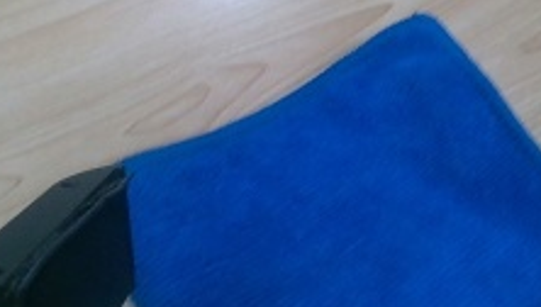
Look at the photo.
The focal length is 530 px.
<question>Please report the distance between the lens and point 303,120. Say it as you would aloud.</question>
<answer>Twenty centimetres.</answer>
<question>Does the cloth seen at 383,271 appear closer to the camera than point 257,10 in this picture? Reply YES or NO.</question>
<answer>YES.</answer>
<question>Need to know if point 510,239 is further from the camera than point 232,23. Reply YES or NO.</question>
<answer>NO.</answer>
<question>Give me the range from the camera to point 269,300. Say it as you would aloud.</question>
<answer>Sixteen centimetres.</answer>
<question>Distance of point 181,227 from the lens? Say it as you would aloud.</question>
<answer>Seventeen centimetres.</answer>
